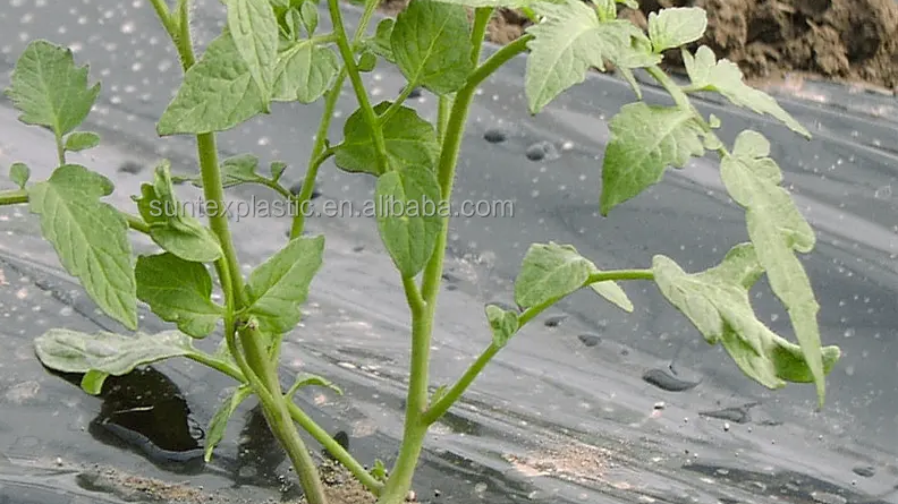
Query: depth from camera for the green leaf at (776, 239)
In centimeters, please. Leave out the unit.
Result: 53.9
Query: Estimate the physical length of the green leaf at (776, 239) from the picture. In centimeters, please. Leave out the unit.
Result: 7.5
